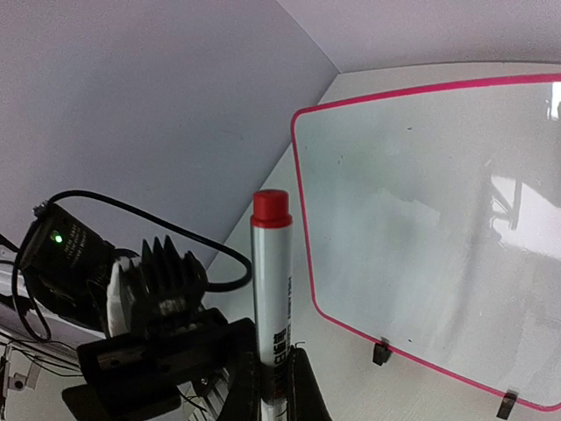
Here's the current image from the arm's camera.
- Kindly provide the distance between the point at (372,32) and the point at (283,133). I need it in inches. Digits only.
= 13.6
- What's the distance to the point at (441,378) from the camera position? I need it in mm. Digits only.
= 268
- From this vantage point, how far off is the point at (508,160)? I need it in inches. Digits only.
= 6.7
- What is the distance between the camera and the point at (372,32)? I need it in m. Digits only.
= 0.593
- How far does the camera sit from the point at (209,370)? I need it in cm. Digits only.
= 17.7
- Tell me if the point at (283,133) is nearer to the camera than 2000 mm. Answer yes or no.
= Yes
